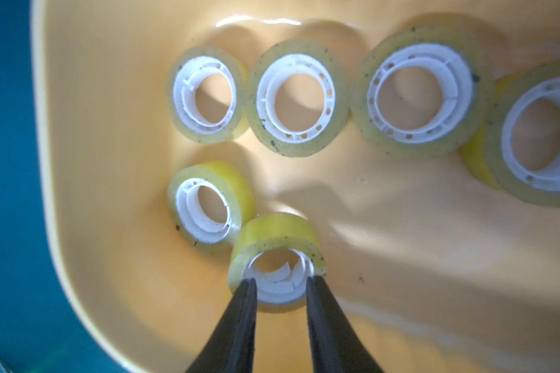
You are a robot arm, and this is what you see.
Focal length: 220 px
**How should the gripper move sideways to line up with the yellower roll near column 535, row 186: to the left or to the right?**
right

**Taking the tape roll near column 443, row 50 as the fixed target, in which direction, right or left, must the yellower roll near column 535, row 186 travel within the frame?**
left

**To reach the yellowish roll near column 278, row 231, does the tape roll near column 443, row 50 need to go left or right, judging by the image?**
left

